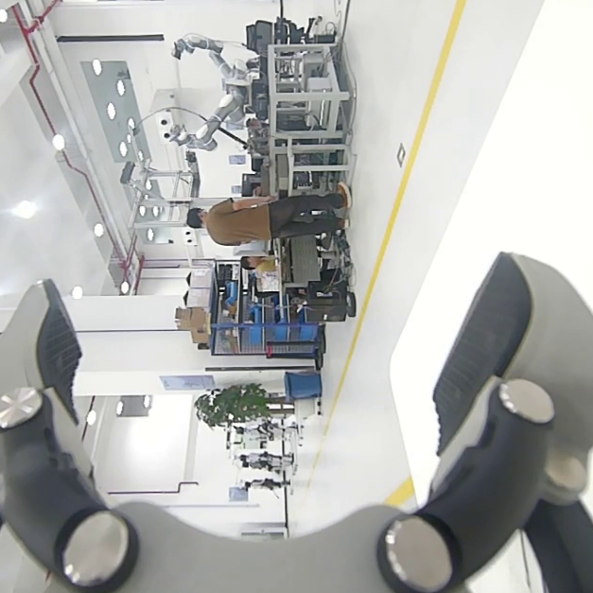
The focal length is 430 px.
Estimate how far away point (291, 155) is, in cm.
420.2
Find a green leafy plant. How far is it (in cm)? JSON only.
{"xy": [235, 404], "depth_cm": 606.3}
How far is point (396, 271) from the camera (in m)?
2.88
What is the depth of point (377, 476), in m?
3.18
